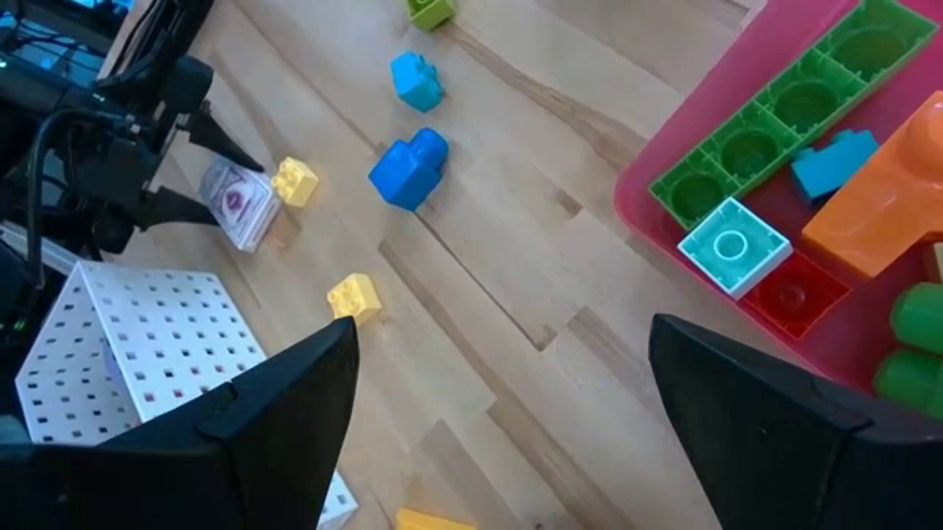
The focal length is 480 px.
What lateral offset do the fingertips have to make up to be aligned with the orange block @ (881, 212)? (Unit: metres) A rough figure will do.
=> 0.15 m to the right
Is the gripper pointing at the lighter blue block @ (734, 248) tightly enough, meaning within 0.05 m? Answer yes or no.
=> no
where's the pink tray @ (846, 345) from the tool tip, lateral vertical and depth
(Unit: metres) A rough figure will do.
=> 0.17 m to the right, then 0.06 m down, then 0.11 m forward
Project the fingertip-to-green block @ (873, 43) vector onto the approach axis: how long is it? (Unit: metres) A rough figure will do.
=> 0.14 m
